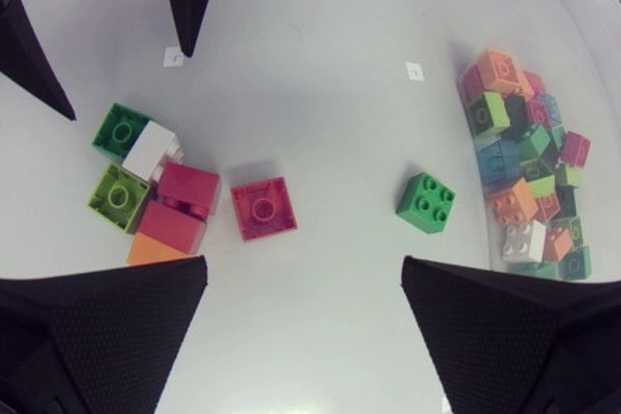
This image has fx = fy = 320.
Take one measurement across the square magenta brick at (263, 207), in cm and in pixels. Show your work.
True size: about 3.4 cm
Edge pixels: (236, 215), (289, 201)
Apparent size = sqrt((289 - 236)^2 + (215 - 201)^2) = 55 px
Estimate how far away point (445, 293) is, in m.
0.077
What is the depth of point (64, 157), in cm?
17.8
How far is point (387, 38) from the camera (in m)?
0.261
